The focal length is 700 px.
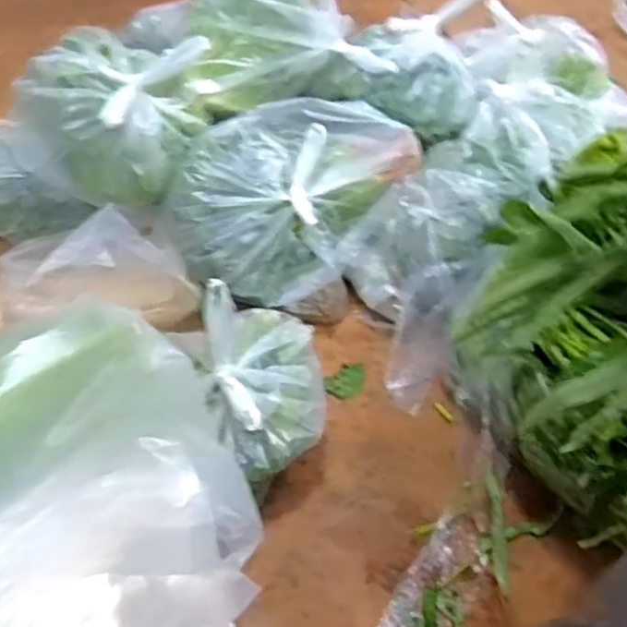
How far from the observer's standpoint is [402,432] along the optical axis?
76.4cm

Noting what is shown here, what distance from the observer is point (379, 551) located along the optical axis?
681mm

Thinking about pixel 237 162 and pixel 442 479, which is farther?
pixel 237 162

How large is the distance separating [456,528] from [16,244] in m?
0.624

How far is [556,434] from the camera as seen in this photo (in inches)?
25.26

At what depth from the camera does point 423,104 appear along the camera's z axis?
0.913 m

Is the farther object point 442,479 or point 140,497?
point 442,479

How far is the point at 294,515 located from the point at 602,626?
434 millimetres

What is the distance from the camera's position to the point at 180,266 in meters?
0.812

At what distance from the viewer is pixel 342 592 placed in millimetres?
645

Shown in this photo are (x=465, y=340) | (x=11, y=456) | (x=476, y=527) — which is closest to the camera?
(x=11, y=456)

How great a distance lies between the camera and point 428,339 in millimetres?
807

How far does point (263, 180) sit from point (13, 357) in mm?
414

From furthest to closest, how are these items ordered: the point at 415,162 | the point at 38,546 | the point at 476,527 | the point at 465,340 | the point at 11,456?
1. the point at 415,162
2. the point at 465,340
3. the point at 476,527
4. the point at 11,456
5. the point at 38,546

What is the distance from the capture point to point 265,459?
0.647m

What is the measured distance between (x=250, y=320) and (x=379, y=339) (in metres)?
0.161

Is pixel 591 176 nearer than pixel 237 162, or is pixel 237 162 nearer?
pixel 591 176

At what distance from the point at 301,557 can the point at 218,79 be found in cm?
58.0

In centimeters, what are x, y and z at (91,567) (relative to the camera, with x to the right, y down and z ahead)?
(-12.2, 13.9, 38.1)

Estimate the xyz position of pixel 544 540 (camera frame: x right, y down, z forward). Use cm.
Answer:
(21.6, 21.4, 70.0)

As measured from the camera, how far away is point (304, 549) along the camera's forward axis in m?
0.669

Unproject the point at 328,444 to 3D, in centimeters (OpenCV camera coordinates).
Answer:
(1.3, 13.6, 74.6)

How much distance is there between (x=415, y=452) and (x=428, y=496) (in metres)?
0.047
